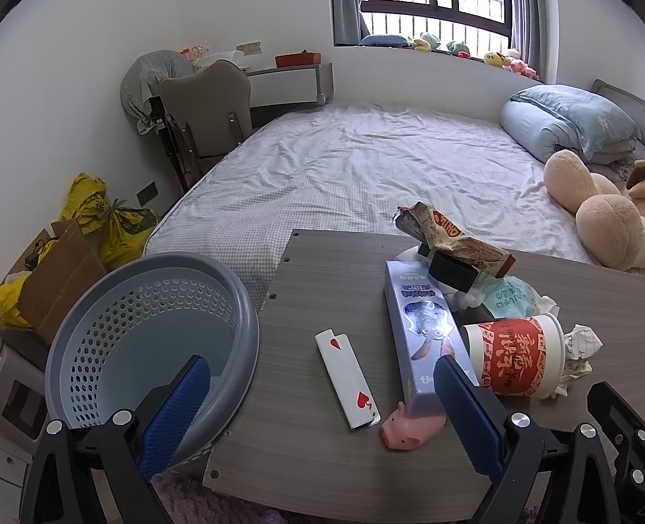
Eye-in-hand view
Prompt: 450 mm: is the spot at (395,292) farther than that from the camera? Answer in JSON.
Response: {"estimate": false}

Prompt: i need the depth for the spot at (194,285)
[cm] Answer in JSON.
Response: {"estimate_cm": 33.1}

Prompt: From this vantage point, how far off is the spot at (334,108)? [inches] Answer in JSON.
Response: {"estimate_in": 53.4}

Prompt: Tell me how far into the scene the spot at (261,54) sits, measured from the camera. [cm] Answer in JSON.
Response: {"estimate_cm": 137.7}

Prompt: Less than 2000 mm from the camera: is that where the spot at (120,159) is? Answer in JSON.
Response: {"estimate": true}

